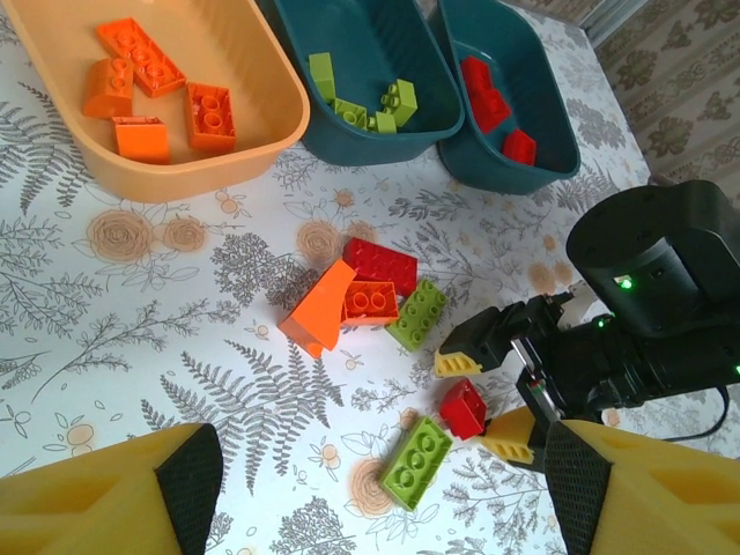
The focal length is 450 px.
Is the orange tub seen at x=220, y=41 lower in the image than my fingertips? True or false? false
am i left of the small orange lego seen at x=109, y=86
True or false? false
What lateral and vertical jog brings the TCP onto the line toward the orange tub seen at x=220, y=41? 5.4 inches to the left, 3.5 inches up
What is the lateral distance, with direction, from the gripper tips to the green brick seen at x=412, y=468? 1.0 inches to the right
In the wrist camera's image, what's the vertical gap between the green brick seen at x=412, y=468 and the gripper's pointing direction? 7.9 inches down
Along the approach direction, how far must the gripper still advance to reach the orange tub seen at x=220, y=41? approx. 14.6 inches
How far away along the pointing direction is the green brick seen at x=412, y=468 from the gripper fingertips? approx. 6.7 inches
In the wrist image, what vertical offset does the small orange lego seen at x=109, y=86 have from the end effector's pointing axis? 2.2 inches up
